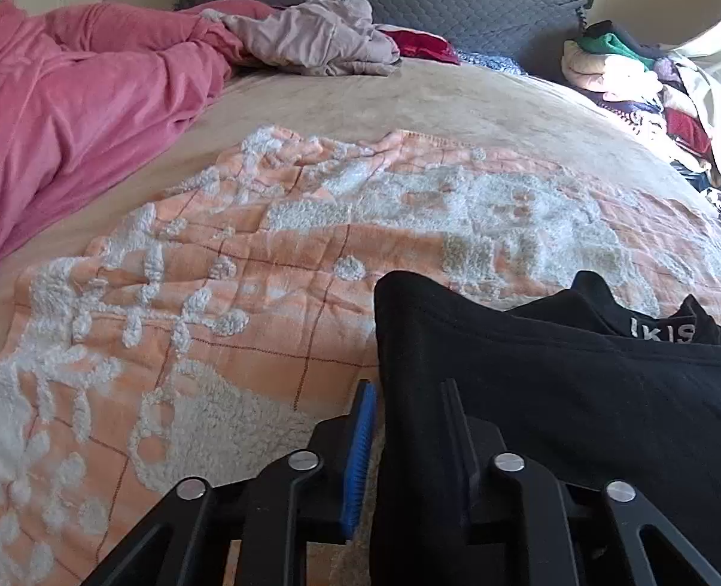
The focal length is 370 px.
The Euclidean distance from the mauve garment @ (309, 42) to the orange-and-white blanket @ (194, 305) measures 825 mm.
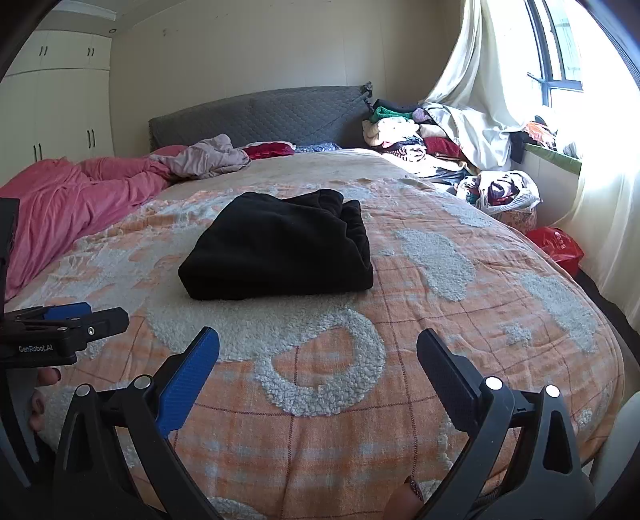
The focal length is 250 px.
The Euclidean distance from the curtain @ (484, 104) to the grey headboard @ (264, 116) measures 1860 mm.
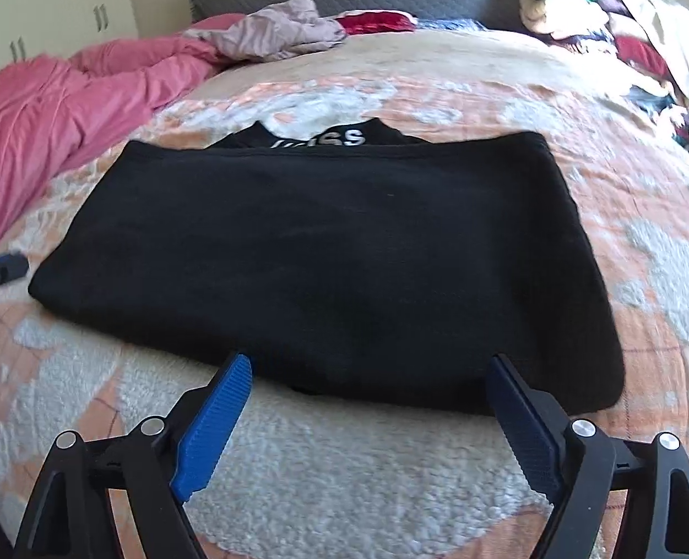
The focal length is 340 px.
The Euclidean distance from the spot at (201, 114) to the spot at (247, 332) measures 485 mm.
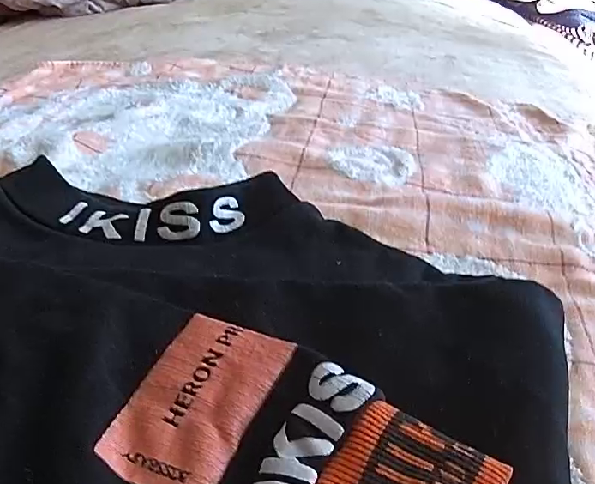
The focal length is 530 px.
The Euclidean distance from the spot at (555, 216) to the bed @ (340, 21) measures 632 mm.
